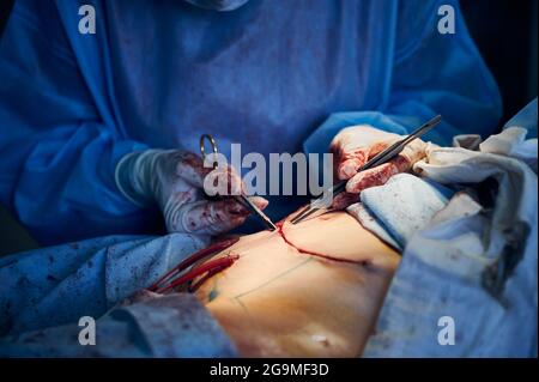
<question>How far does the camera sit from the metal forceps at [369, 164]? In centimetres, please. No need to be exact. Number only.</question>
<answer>89</answer>
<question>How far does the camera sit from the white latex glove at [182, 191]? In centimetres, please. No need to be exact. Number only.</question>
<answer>98</answer>
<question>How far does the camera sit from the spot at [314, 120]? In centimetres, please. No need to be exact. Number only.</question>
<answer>110</answer>
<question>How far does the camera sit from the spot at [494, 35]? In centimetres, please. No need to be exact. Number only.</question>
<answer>127</answer>
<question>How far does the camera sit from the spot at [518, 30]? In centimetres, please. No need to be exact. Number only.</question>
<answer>126</answer>
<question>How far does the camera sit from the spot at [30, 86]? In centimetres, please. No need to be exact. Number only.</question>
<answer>107</answer>
